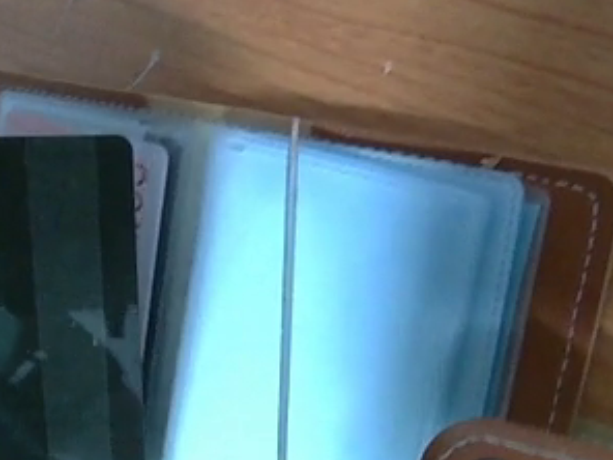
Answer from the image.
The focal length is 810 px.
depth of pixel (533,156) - 14.0 cm
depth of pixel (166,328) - 17.0 cm
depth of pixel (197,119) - 16.7 cm
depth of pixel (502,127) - 14.3 cm
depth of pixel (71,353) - 15.5 cm
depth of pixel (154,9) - 18.3 cm
